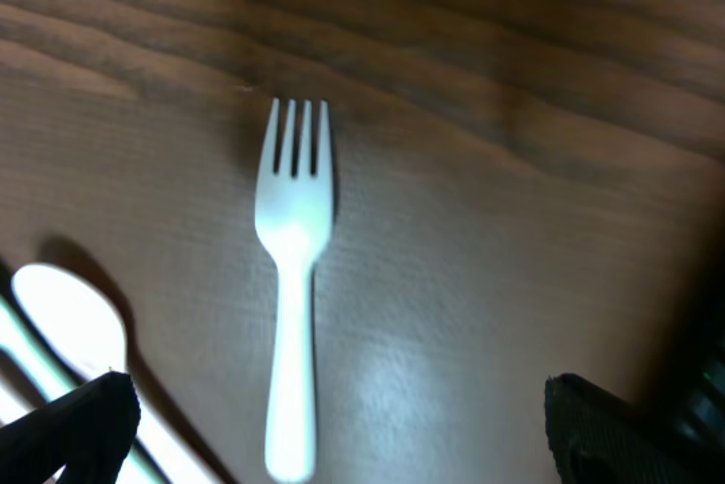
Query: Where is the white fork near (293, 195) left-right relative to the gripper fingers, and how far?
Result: 12mm left
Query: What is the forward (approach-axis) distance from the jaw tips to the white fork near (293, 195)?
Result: 63mm
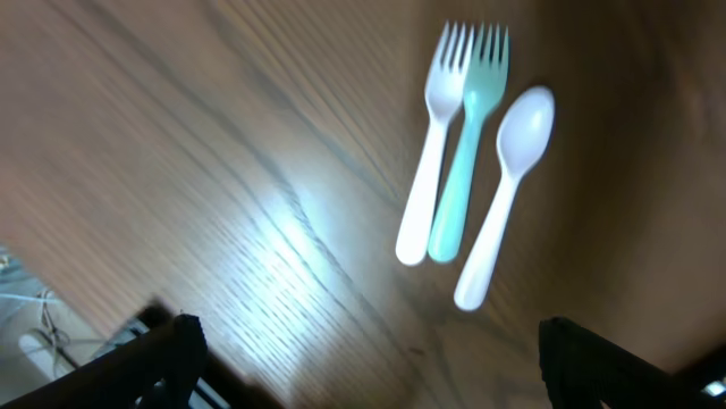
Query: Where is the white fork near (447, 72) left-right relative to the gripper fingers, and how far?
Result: 53mm right
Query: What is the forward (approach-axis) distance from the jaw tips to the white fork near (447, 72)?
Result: 179mm
